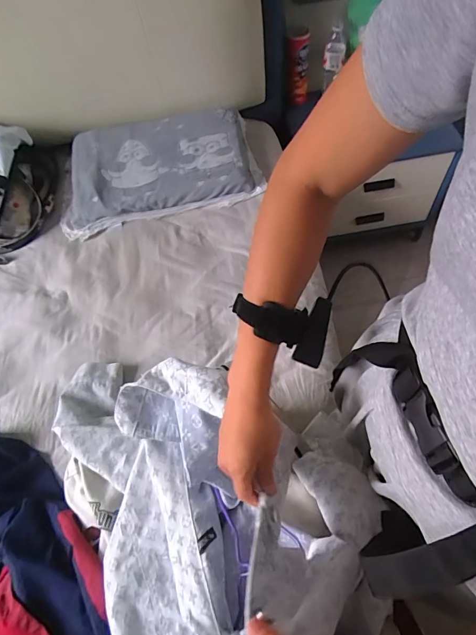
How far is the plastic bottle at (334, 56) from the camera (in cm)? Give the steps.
Endpoints: (339, 22), (328, 88)
Real size ~ 20.9 cm
Size in pixels = sqrt((339 - 328)**2 + (88 - 22)**2) = 67 px
Focal length ~ 390 px
Depth = focal length * real size / size in pixels = 390 * 20.9 / 67 = 121.7 cm
